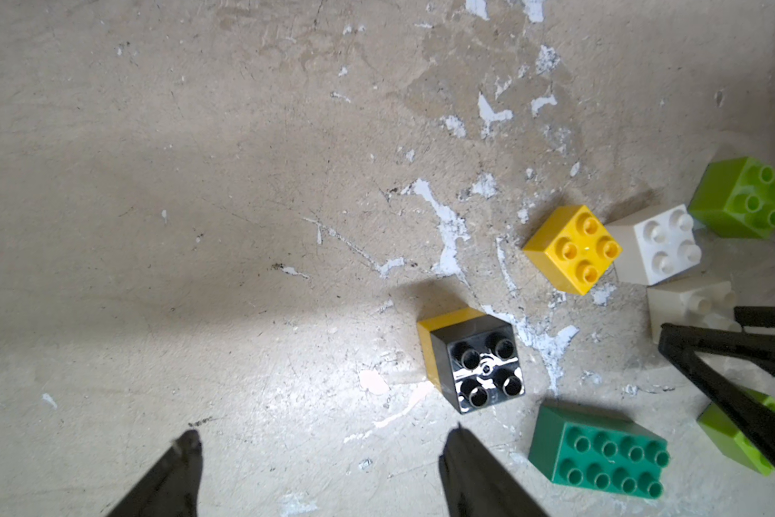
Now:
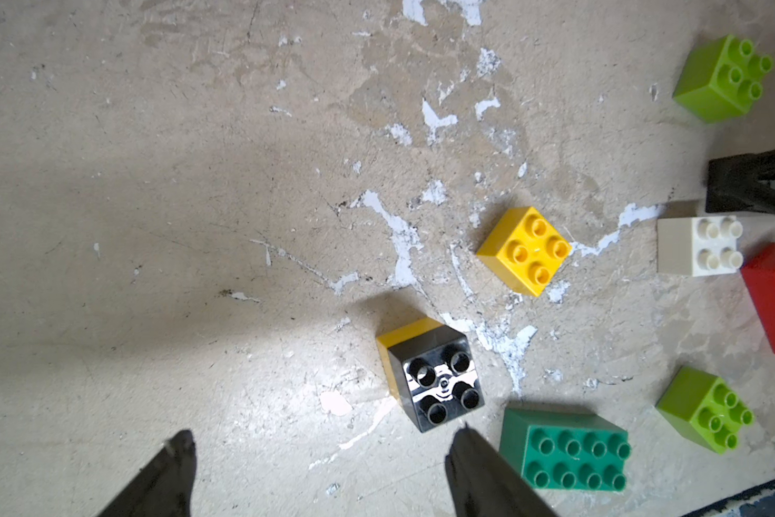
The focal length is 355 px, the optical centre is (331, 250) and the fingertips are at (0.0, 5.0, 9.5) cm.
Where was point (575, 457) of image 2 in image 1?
[610, 459]
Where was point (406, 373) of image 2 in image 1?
[450, 355]
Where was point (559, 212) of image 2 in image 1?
[609, 214]
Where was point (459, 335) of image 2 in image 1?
[504, 324]
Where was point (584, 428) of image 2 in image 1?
[622, 432]
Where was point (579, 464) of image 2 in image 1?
[614, 466]
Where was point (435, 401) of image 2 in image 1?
[477, 385]
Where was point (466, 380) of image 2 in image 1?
[508, 367]
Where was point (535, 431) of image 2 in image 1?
[570, 429]
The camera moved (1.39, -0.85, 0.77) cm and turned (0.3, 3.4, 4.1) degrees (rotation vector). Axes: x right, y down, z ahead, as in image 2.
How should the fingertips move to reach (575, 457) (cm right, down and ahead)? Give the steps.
In image 1: (610, 459)
Lens distortion: small
Without the rotation = (610, 459) rotated by (-0.3, -3.4, -4.1) degrees = (592, 433)
Parallax in y = 433 − 457 = -24 px
Pixels from centre = 433 − 250 = 183 px
Depth = (focal length × move down − pixels from centre × move ahead) / parallax = (355 × (-0.85) − 183 × 0.77) / (-24) = (-301.75 − 140.91) / (-24) = -442.66 / (-24) = 18.4 cm
Right of the camera ≈ 12.7 cm
Down from the camera ≈ 10.0 cm
Offset = (right, down, depth) − fingertips = (12.7, 10.0, 18.4) − (0.0, 5.0, 9.5) = (12.7, 5.0, 8.9) cm
Between the fingers? no
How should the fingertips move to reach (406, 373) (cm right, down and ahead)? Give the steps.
In image 1: (450, 355)
Lens distortion: small
Without the rotation = (450, 355) rotated by (-0.3, -3.4, -4.1) degrees = (434, 347)
Parallax in x = 434 − 406 = 28 px
Pixels from centre = 434 − 331 = 103 px
Depth = (focal length × move right − pixels from centre × move ahead) / parallax = (355 × 1.39 − 103 × 0.77) / 28 = (493.45 − 79.31) / 28 = 414.14 / 28 = 14.8 cm
Right of the camera ≈ 3.2 cm
Down from the camera ≈ 4.8 cm
Offset = (right, down, depth) − fingertips = (3.2, 4.8, 14.8) − (0.0, 5.0, 9.5) = (3.2, -0.2, 5.3) cm
Between the fingers? no
